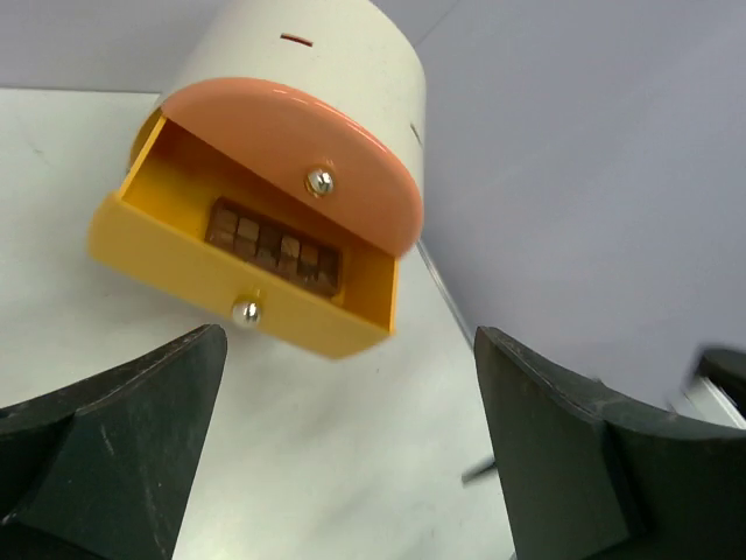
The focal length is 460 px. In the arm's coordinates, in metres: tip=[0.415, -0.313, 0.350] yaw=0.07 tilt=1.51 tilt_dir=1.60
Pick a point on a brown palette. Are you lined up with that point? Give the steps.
Brown palette: pixel (229, 216)
Where the gripper would land if lowered vertically: (127, 490)
Offset right in the image ≈ 0.002 m
Offset up in the image ≈ 0.210 m
Image right, in the arm's axes = (cos(yaw), sin(yaw)) = (cos(0.07), sin(0.07)) = (0.998, 0.070)
Image up, in the arm's axes = (-sin(yaw), cos(yaw)) = (-0.070, 0.998)
Move = offset right × image right + offset up × image up = 0.002 × (0.998, 0.070) + 0.210 × (-0.070, 0.998) = (-0.013, 0.210) m
Target = tip + move = (0.415, -0.313) + (-0.013, 0.210) = (0.402, -0.103) m
Distance to move = √((-0.013)² + 0.210²) = 0.210 m
Lined up (within 0.02 m)? 0.210 ≥ 0.02, so no
